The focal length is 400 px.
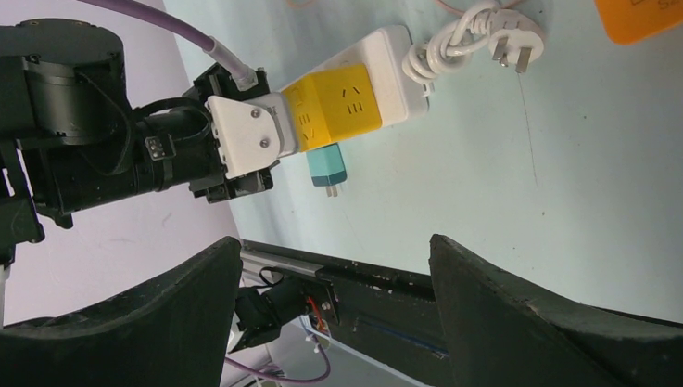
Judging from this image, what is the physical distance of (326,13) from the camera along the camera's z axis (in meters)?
0.413

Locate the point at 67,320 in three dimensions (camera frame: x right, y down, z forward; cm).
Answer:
(-4.8, 2.2, 6.9)

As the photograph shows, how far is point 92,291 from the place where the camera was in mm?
761

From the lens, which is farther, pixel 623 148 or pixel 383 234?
pixel 383 234

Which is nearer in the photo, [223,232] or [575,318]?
[575,318]

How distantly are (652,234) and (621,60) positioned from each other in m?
0.107

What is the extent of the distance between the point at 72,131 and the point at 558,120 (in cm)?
30.7

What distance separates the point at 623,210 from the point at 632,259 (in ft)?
0.111

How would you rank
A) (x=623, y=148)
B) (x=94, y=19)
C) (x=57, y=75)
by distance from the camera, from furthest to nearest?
(x=94, y=19)
(x=623, y=148)
(x=57, y=75)

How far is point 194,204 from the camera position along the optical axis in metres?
0.872

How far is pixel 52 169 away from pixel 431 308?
1.188 feet

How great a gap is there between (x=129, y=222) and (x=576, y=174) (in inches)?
31.44

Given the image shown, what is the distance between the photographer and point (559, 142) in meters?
0.271

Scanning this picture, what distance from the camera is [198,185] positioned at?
1.118 ft

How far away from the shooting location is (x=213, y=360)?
0.111m

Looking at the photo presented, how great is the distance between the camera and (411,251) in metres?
0.429

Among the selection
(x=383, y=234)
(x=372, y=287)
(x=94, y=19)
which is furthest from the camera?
(x=94, y=19)

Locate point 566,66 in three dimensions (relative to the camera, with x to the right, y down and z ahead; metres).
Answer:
(0.142, -0.080, 0.252)

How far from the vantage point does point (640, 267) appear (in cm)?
25.6

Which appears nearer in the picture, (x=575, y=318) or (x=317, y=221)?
(x=575, y=318)

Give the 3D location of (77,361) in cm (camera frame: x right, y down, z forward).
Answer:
(-3.6, 2.3, 5.3)

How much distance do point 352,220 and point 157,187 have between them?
0.257m

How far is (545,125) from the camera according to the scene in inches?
10.82
